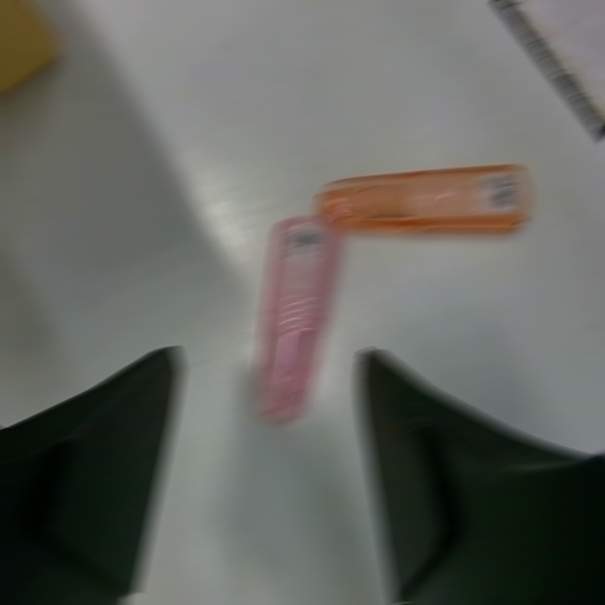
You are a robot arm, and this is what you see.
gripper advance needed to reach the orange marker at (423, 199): 8.3 cm
